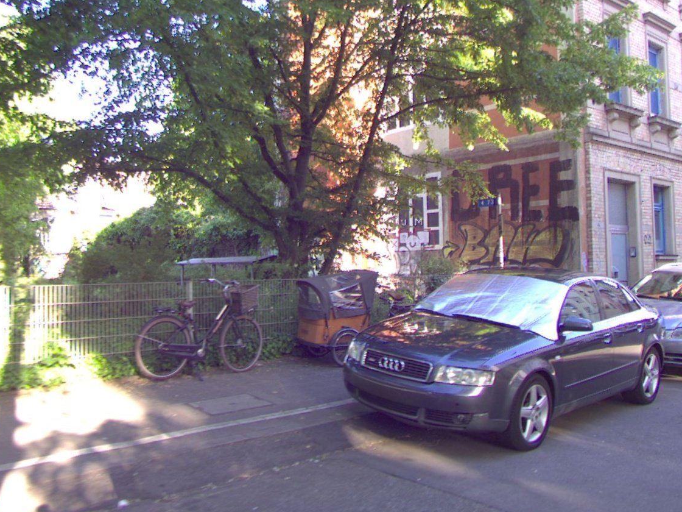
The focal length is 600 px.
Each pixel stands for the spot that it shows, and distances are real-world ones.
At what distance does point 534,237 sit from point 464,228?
2.01 metres

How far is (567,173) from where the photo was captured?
14.8m

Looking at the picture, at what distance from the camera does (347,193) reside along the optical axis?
1179cm

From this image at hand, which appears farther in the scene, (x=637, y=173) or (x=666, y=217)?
(x=666, y=217)

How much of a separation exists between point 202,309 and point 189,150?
4784 mm

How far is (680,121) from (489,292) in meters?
14.0

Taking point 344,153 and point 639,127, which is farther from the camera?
point 639,127

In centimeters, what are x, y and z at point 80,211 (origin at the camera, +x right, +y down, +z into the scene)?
(-2231, -367, 4913)

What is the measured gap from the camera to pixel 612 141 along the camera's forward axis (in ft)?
50.2

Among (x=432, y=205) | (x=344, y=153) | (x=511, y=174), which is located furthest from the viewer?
(x=432, y=205)

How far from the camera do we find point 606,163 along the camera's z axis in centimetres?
1517

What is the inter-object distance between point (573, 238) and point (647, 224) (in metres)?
2.96

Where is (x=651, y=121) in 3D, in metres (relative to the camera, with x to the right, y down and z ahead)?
(7.82, -3.34, 16.87)

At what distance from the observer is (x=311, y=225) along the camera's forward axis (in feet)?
42.0

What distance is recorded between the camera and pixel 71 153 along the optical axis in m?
9.41

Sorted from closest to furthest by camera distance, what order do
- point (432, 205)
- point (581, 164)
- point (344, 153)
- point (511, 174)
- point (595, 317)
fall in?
point (595, 317), point (344, 153), point (581, 164), point (511, 174), point (432, 205)

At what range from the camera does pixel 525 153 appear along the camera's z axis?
15.6 meters

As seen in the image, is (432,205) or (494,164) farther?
(432,205)

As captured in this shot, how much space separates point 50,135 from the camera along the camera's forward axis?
9466mm

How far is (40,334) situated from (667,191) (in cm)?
1664

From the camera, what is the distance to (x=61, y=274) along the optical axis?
7.98m

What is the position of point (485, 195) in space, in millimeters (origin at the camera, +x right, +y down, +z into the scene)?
(3181, -1321, 14281)

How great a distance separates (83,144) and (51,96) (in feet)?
11.4
